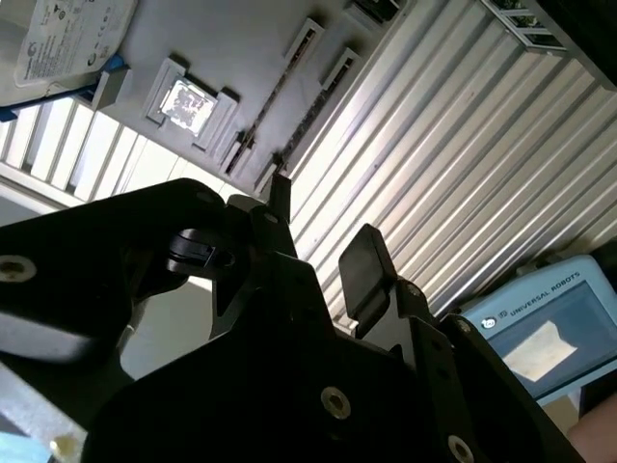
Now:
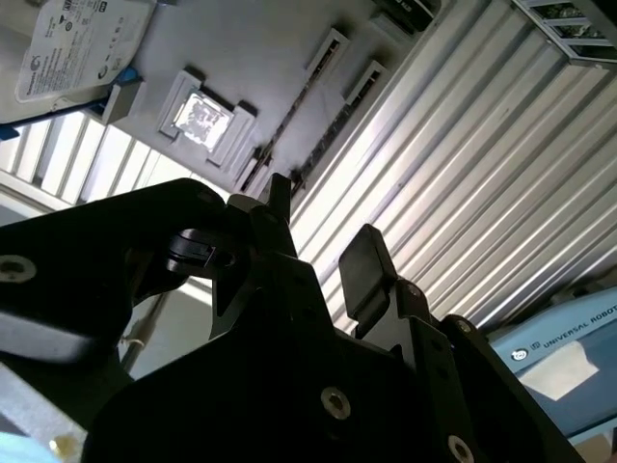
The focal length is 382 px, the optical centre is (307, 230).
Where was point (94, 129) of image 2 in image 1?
[83, 115]
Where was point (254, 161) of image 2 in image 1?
[237, 144]
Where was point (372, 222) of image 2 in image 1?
[350, 201]
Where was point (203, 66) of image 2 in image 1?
[187, 54]
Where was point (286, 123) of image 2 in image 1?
[267, 108]
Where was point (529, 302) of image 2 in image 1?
[499, 274]
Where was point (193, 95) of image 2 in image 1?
[178, 82]
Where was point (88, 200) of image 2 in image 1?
[78, 186]
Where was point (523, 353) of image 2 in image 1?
[492, 321]
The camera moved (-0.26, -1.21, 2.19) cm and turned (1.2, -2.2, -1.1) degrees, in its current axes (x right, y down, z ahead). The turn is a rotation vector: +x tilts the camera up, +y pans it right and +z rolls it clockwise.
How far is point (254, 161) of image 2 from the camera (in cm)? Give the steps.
In image 1: (237, 144)
Lens distortion: small
Without the rotation = (237, 144) rotated by (-1.2, 2.2, 1.1) degrees = (254, 152)
Shift in y = 152 - 161 = -9 px, too small to triangulate
Depth by eye ≈ 31.6 cm
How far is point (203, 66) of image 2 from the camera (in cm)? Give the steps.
In image 1: (187, 54)
Lens distortion: small
Without the rotation = (187, 54) rotated by (-1.2, 2.2, 1.1) degrees = (207, 63)
Shift in x = 207 - 203 = 4 px, too small to triangulate
Depth by eye ≈ 28.8 cm
